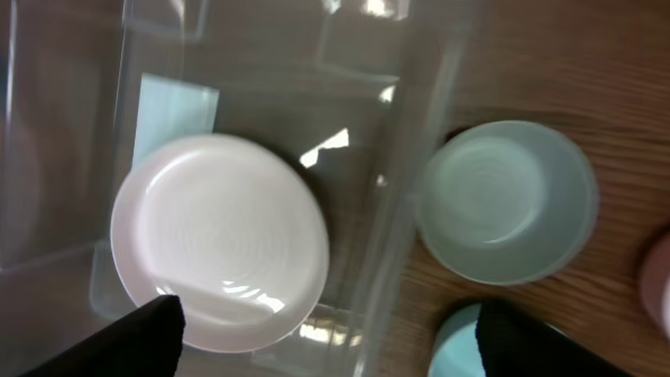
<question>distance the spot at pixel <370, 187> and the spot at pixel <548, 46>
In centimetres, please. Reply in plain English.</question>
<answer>Going straight from the spot at pixel <370, 187> to the spot at pixel <548, 46> covers 17.4cm.</answer>
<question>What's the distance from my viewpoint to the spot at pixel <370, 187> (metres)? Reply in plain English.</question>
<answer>The estimated depth of the spot at pixel <370, 187> from the camera is 0.312m.</answer>
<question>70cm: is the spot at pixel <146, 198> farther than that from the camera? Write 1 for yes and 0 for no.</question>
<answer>0</answer>
